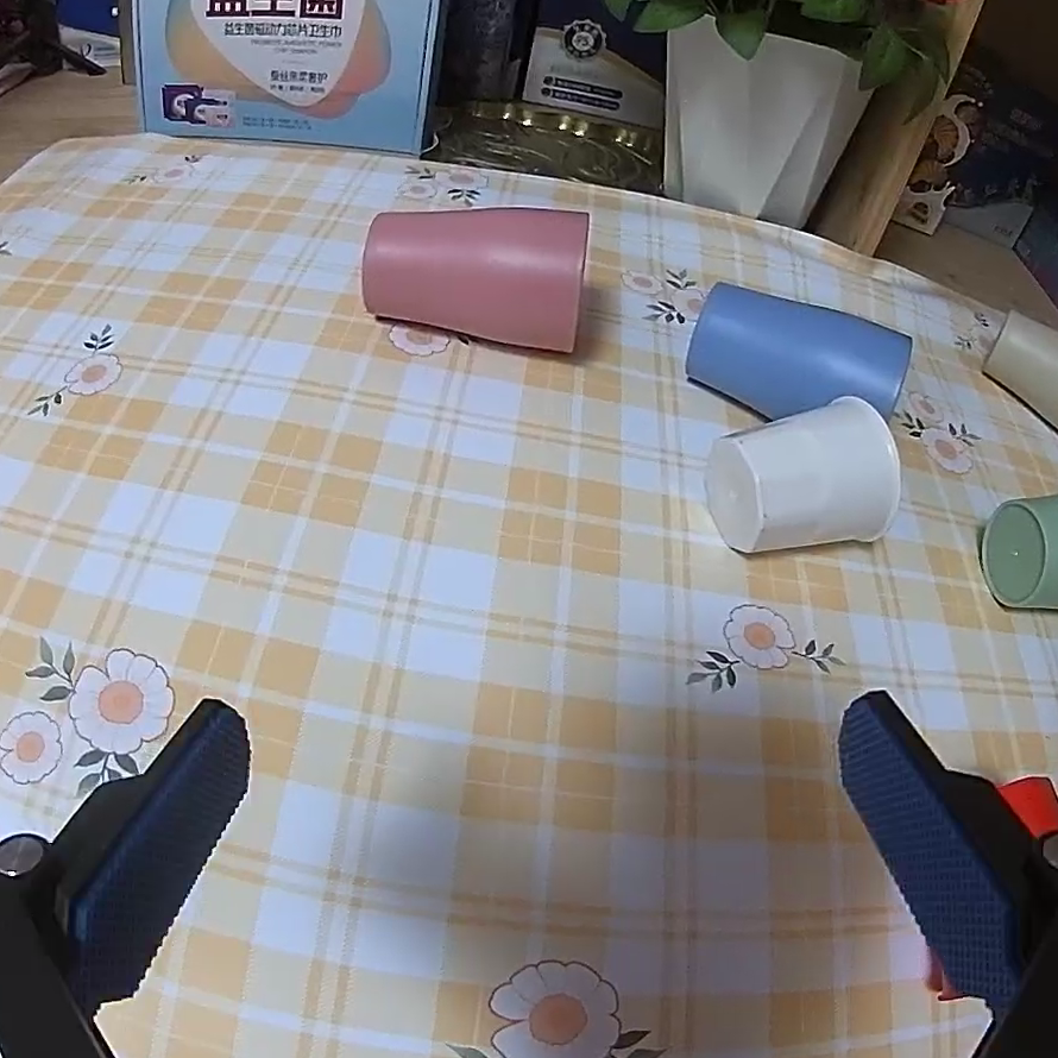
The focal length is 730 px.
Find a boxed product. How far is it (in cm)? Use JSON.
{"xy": [283, 8], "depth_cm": 46.5}
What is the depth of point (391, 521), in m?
0.284
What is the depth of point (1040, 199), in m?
0.693
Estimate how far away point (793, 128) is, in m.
0.446
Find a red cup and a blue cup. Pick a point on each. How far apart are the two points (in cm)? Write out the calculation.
Red cup: at (495, 271), depth ≈ 32.4 cm
Blue cup: at (785, 357), depth ≈ 32.8 cm
Offset across the image ≈ 14.1 cm
Depth offset = 32.8 − 32.4 = 0.4 cm
Distance = √(offset across the image² + depth offset²) = √(14.1² + 0.4²) = 14.1 cm
